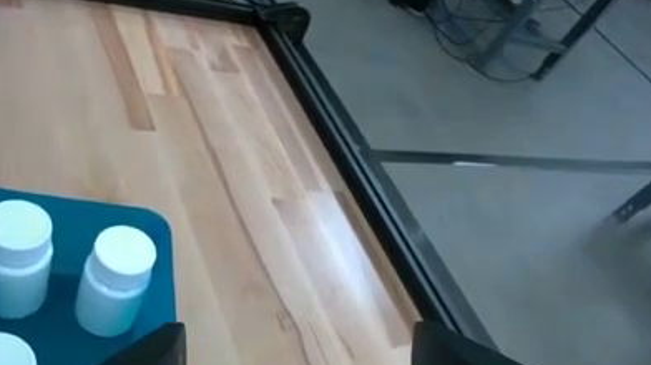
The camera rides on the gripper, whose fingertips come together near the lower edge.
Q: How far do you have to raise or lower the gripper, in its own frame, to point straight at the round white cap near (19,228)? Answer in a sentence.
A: In the end effector's frame, the vertical correction needed to align with the round white cap near (19,228) is 3.1 centimetres down.
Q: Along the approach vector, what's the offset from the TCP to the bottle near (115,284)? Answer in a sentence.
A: The along-axis distance from the fingertips to the bottle near (115,284) works out to 18.5 centimetres.
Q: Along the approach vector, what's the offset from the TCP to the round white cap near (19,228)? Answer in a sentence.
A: The along-axis distance from the fingertips to the round white cap near (19,228) works out to 18.4 centimetres.
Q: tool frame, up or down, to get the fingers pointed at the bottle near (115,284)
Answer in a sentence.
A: For pointing at the bottle near (115,284), the required vertical shift in the end effector's frame is down.
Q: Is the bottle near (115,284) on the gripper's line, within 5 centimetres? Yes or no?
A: no
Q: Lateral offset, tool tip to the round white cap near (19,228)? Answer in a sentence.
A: The left/right gap between the gripper fingers and the round white cap near (19,228) measures 14.1 centimetres to the left.
